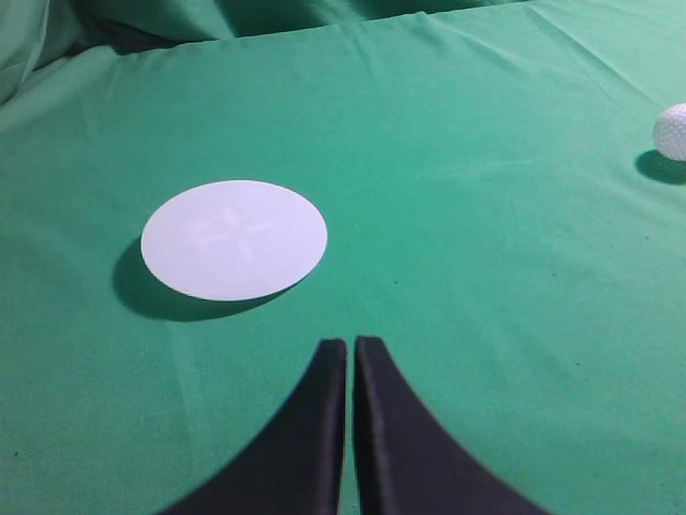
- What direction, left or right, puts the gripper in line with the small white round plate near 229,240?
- It's left for the small white round plate near 229,240.
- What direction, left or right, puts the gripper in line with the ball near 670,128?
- It's right for the ball near 670,128.
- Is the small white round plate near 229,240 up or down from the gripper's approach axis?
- To aim directly at the small white round plate near 229,240, the end effector must shift, in its own frame, down.
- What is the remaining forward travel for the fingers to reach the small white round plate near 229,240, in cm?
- Looks like 21.4 cm.
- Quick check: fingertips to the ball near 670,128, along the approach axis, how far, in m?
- 0.258 m.
